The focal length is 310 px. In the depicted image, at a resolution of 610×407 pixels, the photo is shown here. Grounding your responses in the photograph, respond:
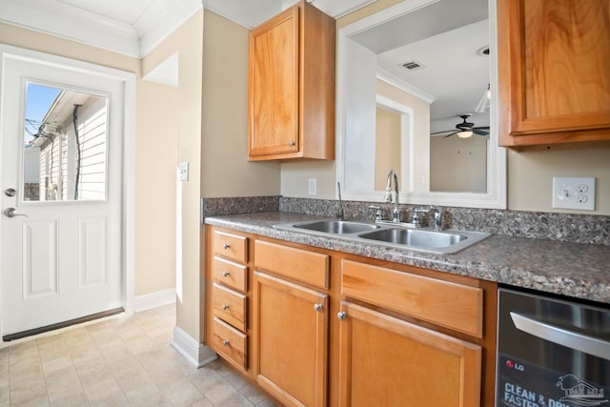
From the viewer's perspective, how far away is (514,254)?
0.95m

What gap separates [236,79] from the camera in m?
2.10

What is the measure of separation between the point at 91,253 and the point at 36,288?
1.34 feet

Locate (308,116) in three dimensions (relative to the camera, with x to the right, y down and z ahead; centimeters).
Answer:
(2, -51, 182)

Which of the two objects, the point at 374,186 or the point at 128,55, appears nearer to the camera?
the point at 374,186

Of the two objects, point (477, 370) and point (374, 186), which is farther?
point (374, 186)

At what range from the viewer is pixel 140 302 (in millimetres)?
2699

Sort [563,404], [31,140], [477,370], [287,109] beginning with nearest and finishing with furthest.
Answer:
[563,404] → [477,370] → [287,109] → [31,140]

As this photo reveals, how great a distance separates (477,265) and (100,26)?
305 centimetres

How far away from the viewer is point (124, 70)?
2.58 metres

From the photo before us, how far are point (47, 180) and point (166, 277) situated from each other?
47.8 inches

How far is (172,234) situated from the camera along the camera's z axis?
2.90 m

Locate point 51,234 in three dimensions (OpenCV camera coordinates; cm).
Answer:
(-191, 24, 234)

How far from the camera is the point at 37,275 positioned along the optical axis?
228 cm

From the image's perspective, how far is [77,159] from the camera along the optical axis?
2479mm

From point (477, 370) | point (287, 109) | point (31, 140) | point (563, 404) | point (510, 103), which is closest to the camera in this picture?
point (563, 404)

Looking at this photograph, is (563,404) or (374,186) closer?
(563,404)

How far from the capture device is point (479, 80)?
5.35ft

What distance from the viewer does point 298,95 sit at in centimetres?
180

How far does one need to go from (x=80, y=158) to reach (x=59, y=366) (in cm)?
152

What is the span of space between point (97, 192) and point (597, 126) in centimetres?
306

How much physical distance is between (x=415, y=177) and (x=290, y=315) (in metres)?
1.16

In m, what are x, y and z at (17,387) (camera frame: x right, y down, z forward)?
(-1.56, 1.00, 1.68)
